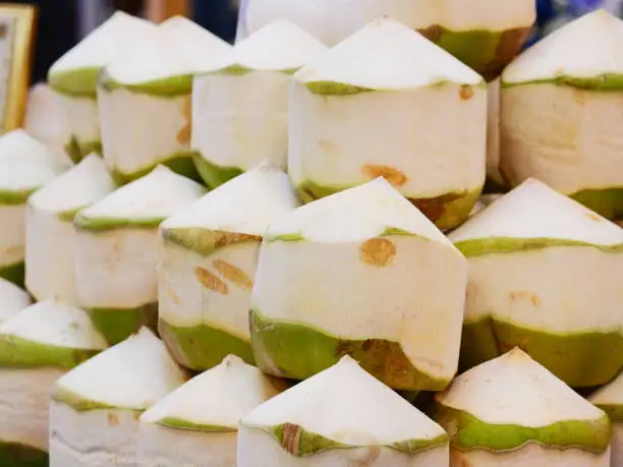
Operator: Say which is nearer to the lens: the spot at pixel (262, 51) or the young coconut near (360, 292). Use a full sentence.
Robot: Between the young coconut near (360, 292) and the spot at pixel (262, 51), the nearer to the camera turns out to be the young coconut near (360, 292).
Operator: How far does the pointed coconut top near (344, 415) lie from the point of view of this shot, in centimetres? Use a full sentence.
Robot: From where the picture was taken, the pointed coconut top near (344, 415) is about 108.5 cm away.
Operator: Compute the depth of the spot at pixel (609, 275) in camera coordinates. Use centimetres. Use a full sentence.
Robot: The spot at pixel (609, 275) sits 118.7 cm from the camera.
